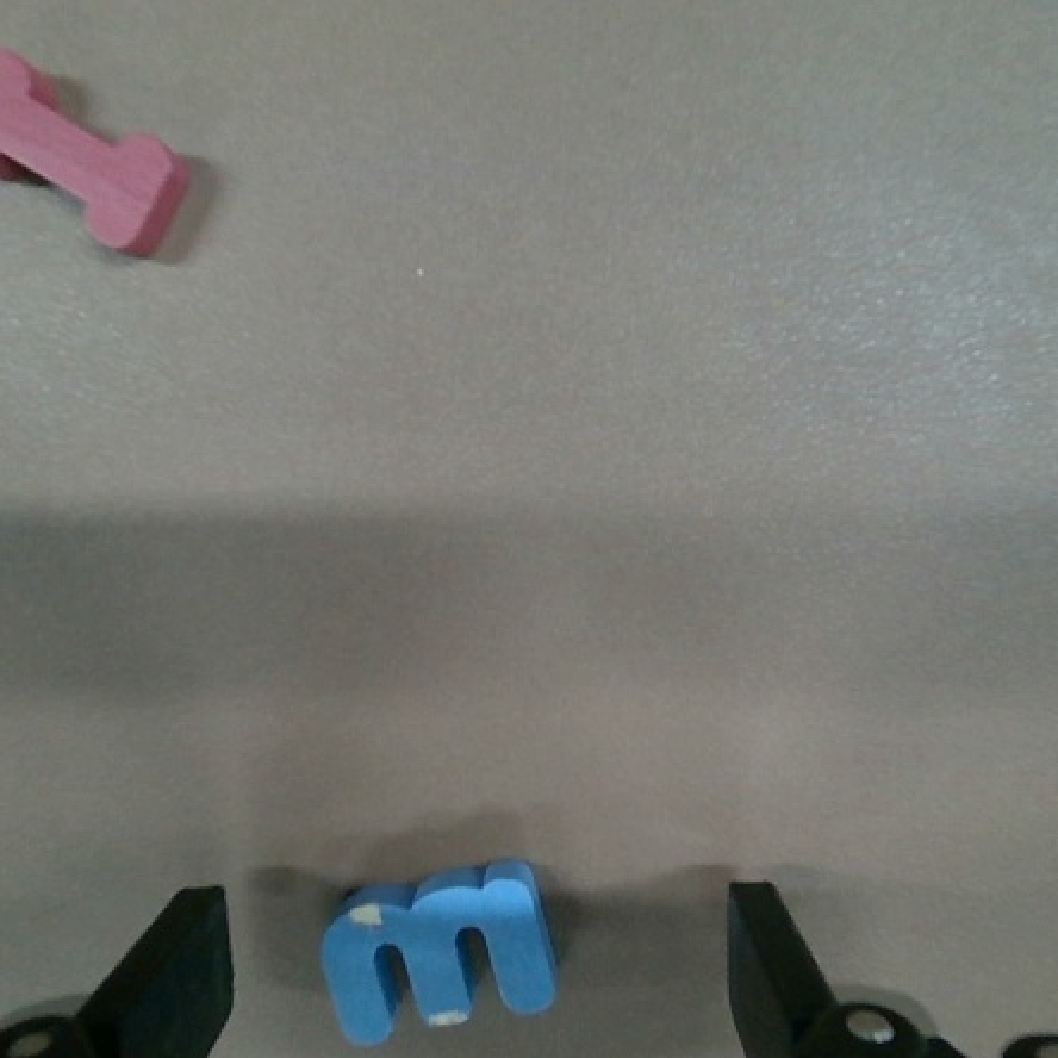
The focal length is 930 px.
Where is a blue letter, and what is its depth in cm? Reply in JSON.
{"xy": [442, 944], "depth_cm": 14.7}
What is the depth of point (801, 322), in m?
0.141
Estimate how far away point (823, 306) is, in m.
0.141
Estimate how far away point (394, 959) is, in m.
0.155
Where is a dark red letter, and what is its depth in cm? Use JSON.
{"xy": [67, 151], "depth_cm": 13.4}
